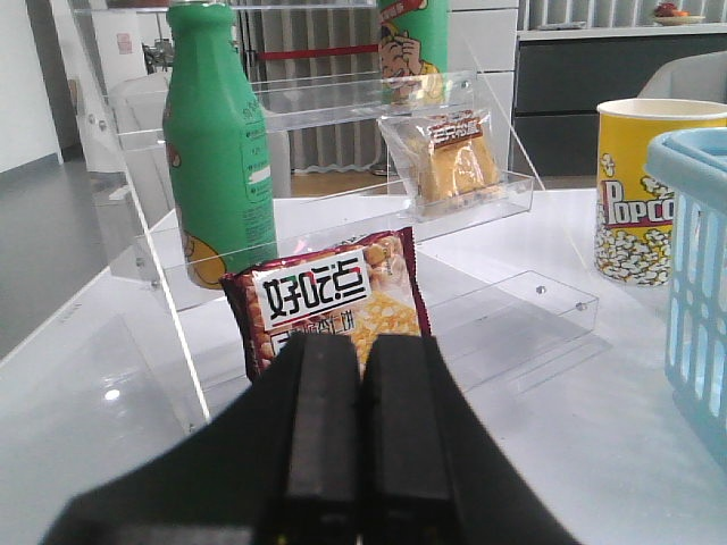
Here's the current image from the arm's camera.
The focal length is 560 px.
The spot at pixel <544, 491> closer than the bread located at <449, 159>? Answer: yes
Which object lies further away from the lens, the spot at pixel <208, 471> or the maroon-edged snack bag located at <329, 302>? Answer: the maroon-edged snack bag located at <329, 302>
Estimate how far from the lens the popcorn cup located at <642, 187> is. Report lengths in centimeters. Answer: 53.9 centimeters
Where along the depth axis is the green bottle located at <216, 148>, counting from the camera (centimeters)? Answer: 34.9 centimeters
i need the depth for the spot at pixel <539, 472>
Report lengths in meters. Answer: 0.352 meters
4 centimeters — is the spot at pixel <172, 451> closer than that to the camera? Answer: no
